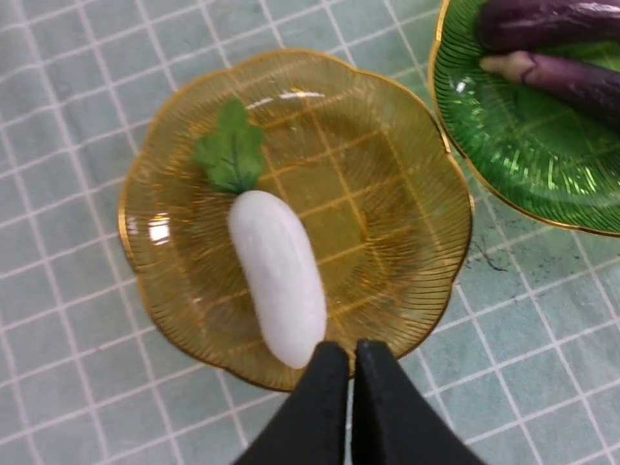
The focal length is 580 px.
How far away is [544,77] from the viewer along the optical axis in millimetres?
433

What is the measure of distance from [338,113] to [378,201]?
7.6cm

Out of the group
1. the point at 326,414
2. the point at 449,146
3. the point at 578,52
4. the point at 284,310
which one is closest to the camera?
the point at 326,414

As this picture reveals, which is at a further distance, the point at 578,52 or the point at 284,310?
the point at 578,52

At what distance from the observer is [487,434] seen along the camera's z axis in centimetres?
40.9

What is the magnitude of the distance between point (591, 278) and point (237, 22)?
0.346m

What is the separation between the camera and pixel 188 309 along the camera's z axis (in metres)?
0.425

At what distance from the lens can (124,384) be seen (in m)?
0.436

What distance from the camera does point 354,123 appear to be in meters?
0.458

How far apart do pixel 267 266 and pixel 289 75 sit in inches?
5.92

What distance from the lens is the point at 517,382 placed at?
41.5 cm

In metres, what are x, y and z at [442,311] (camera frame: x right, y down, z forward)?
(0.090, 0.054, 0.389)

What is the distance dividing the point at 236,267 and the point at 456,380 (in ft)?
0.603

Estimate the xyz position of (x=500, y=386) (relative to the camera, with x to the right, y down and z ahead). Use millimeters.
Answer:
(138, 112, 416)

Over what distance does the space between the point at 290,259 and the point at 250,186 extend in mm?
73

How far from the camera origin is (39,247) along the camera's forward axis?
46.3 centimetres

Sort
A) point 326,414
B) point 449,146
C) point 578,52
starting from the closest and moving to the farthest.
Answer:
point 326,414
point 449,146
point 578,52

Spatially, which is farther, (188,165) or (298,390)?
(188,165)

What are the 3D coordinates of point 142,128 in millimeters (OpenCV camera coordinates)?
(-134, -84, 478)

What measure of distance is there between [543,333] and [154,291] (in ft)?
0.929

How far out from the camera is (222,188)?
1.395 ft

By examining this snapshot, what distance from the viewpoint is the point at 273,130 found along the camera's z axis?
0.465 meters

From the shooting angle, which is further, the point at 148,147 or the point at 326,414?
the point at 148,147
